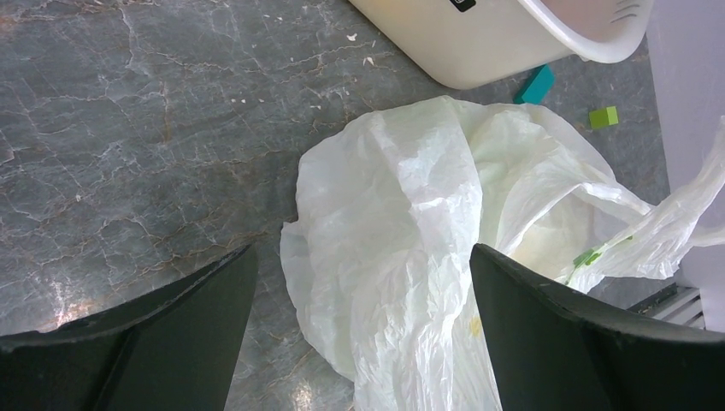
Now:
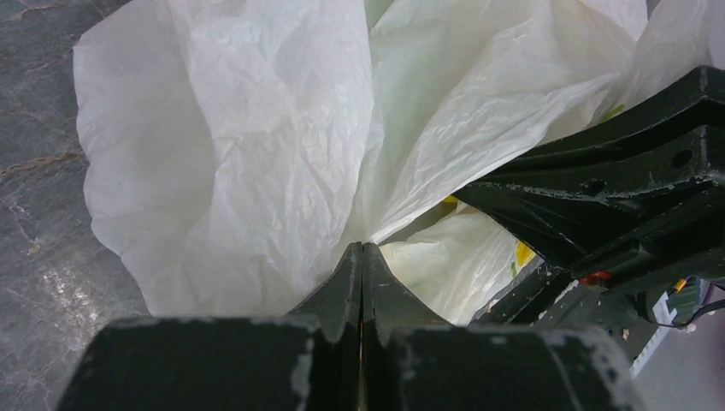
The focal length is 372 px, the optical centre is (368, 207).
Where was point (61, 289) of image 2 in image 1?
hidden
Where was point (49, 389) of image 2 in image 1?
hidden
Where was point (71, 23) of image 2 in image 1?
[286, 160]
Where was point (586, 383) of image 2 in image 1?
on the gripper
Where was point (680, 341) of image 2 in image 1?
out of view
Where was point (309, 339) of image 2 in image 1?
on the gripper
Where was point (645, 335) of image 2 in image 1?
out of view
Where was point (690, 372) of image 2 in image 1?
out of view
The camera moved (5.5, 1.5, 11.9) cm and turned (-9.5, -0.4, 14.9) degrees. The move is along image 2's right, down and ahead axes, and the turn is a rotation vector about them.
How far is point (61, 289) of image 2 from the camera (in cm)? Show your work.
Same point in image 1: hidden, so can't triangulate
Depth by eye ≈ 15.3 cm
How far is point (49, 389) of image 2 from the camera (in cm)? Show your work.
Same point in image 1: hidden, so can't triangulate
Depth by eye ≈ 14.9 cm
